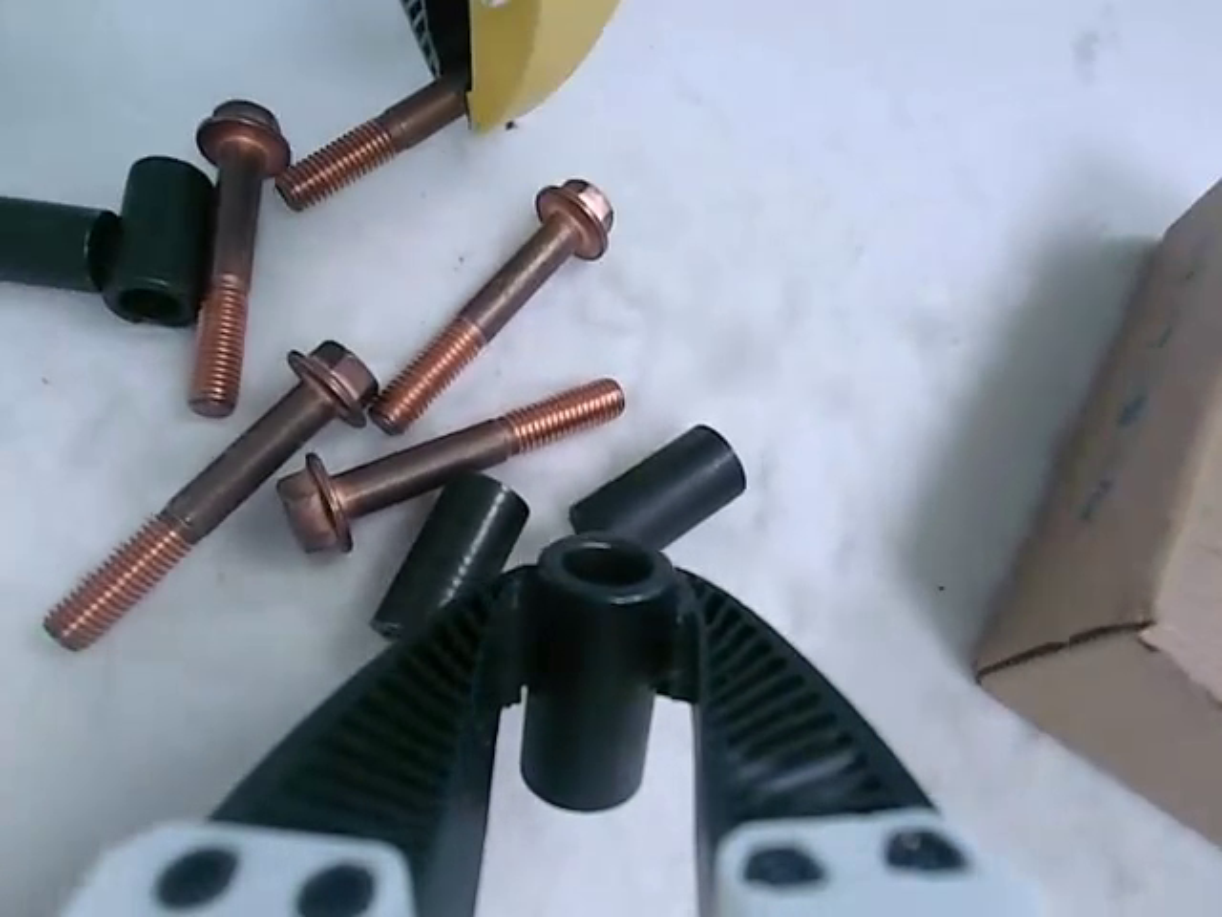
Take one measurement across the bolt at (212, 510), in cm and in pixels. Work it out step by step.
True size: about 7.2 cm
Opposite edges: (89, 645), (355, 357)
Apparent size = sqrt((355 - 89)^2 + (645 - 357)^2) = 392 px
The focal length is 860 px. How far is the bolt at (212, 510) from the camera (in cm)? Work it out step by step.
Distance = focal length * true size / apparent size = 860 * 7.2 / 392 = 15.8 cm
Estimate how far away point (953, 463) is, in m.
0.21
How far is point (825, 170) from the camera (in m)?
0.24
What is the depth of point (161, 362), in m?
0.19
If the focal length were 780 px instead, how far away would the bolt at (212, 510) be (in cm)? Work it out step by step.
Distance = focal length * true size / apparent size = 780 * 7.2 / 392 = 14.3 cm
